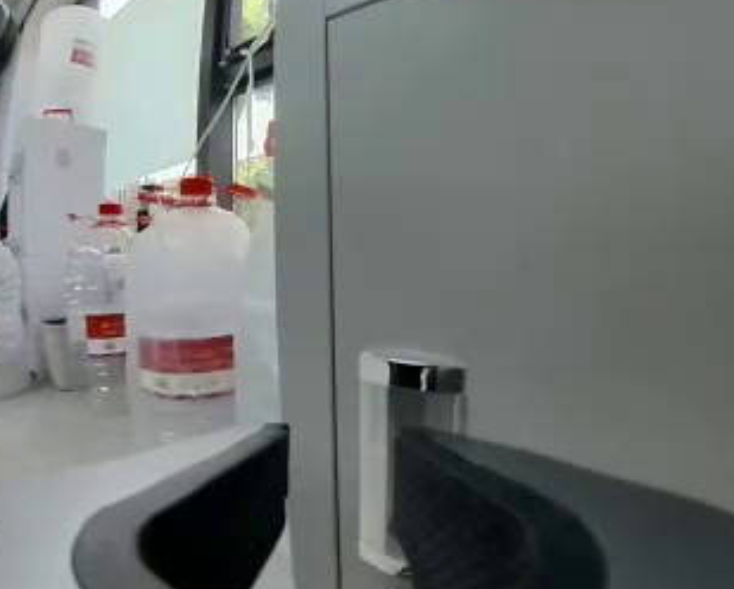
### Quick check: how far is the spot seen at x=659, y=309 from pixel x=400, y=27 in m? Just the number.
0.134

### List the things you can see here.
There are clear plastic bottles with red caps, a grey door with a handle, a window, a pale surface and two dark gripper fingers.

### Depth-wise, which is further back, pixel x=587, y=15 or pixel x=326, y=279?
pixel x=326, y=279

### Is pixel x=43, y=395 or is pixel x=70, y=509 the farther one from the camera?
pixel x=43, y=395

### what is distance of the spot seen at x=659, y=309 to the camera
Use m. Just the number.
0.094

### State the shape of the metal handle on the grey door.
An upright rectangle

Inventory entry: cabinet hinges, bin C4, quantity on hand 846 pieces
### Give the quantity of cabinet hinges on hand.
846 pieces

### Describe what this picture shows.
Two dark gripper fingers reach toward a handle on a grey cabinet door, with red-capped plastic bottles standing on a pale surface to the left near a window.

